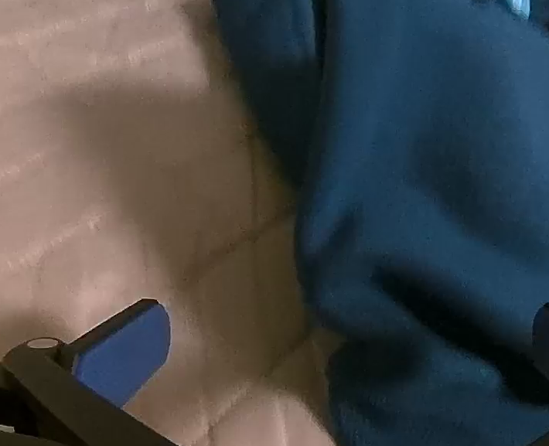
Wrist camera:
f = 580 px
Along the viewing direction, how far away is the spot at pixel (106, 173)?
22.2 centimeters from the camera.

Not the pixel distance, the real one: how far is the spot at pixel (194, 396) from the spot at pixel (181, 25)?
About 21.0 centimeters.

The spot at pixel (194, 396) or the spot at pixel (181, 25), which one's closer?
The nearer one is the spot at pixel (194, 396).

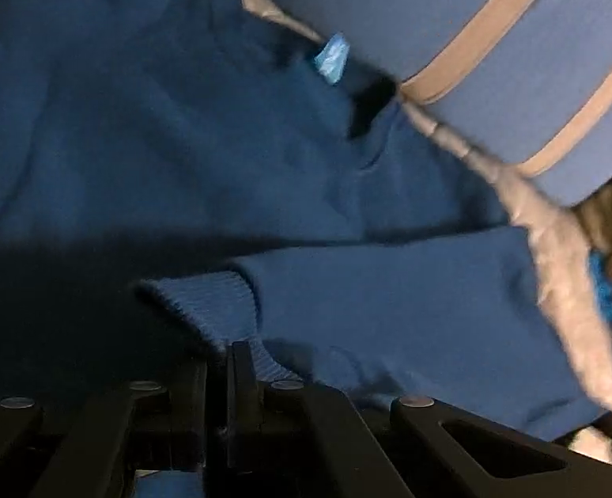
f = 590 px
Along the viewing direction, how far away is the spot at pixel (192, 397)?
10.5 centimeters from the camera.

Not the pixel distance, the real one: how far is the spot at pixel (100, 64) from the spot at pixel (192, 397)?
About 19.3 centimeters.

The spot at pixel (432, 254) or the spot at pixel (141, 65), which one's closer?
The nearer one is the spot at pixel (141, 65).

